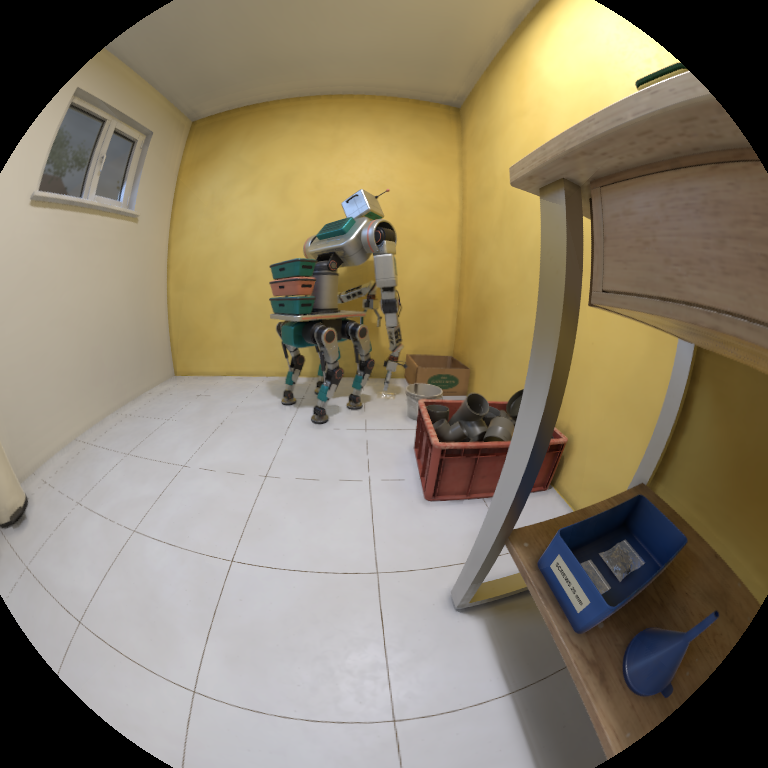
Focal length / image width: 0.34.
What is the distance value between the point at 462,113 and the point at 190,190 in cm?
247.7

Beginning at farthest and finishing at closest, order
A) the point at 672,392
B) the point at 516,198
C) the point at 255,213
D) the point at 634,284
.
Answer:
the point at 255,213, the point at 516,198, the point at 672,392, the point at 634,284

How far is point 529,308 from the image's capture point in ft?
3.541

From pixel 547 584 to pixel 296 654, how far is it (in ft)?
1.662

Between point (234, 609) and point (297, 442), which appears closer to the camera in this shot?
point (234, 609)

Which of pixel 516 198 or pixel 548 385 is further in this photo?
pixel 516 198

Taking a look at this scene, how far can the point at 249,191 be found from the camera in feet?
5.018

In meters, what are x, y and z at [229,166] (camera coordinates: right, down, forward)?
(-1.302, -1.833, 1.409)

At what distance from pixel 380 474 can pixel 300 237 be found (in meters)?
1.754

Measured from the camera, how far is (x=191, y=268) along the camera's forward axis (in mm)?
1672

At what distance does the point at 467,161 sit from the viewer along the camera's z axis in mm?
1498

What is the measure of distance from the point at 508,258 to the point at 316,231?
1.374 m

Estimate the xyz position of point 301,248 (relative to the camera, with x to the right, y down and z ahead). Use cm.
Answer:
(-62.5, -102.7, 175.4)

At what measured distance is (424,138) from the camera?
1.498 metres

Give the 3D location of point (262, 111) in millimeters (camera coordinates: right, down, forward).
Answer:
(-1069, -2398, 1237)

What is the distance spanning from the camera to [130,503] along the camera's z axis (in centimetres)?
57.6

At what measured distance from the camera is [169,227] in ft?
4.921

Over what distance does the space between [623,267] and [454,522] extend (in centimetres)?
80.3

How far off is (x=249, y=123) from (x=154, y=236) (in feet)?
4.206

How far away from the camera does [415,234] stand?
1.796m

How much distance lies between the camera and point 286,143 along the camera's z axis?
1413 millimetres

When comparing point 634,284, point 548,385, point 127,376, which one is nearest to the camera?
point 634,284

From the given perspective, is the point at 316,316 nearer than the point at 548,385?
No
